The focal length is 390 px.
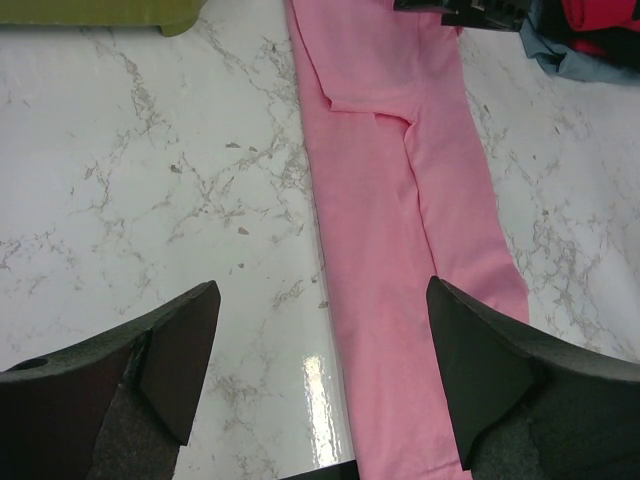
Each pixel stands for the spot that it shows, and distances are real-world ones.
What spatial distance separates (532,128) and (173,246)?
0.511 meters

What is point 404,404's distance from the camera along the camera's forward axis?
37.3cm

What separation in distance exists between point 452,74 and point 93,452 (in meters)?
0.569

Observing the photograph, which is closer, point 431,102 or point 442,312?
point 442,312

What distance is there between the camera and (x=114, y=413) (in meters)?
0.076

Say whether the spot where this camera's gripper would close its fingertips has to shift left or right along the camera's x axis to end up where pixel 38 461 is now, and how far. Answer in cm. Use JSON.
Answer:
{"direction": "left", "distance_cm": 4.3}

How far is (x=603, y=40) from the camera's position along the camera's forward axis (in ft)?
1.906

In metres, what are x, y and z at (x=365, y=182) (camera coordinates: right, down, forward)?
(0.044, -0.064, 0.428)

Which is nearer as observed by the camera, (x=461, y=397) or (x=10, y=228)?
(x=461, y=397)

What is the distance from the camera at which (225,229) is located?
36.9 centimetres

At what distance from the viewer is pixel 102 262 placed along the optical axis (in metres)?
0.326

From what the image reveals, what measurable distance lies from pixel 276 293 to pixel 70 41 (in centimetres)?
31.4

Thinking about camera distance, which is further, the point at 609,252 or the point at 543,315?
the point at 609,252

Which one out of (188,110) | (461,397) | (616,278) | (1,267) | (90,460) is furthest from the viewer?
(616,278)

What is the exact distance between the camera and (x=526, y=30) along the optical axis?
0.613 m

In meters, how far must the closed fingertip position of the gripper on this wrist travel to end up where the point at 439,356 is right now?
0.048

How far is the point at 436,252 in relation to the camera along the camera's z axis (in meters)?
0.436

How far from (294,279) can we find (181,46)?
27.5cm

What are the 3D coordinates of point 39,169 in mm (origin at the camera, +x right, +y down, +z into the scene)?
(-245, -62, 331)

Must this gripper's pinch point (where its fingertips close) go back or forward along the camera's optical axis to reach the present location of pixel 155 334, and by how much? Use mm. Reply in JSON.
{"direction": "back", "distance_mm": 55}

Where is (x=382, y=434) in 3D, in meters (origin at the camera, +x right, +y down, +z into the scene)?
(0.052, 0.176, 0.355)

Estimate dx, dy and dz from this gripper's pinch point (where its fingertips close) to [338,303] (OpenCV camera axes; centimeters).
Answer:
(1.4, 4.2, 23.4)

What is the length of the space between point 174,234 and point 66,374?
30.4cm

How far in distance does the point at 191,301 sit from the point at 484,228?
16.66 inches

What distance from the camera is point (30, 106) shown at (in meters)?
0.344

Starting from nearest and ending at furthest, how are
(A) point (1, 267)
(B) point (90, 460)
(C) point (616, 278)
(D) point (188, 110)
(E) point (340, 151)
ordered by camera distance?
(B) point (90, 460) → (A) point (1, 267) → (D) point (188, 110) → (E) point (340, 151) → (C) point (616, 278)

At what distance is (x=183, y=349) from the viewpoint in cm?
11.1
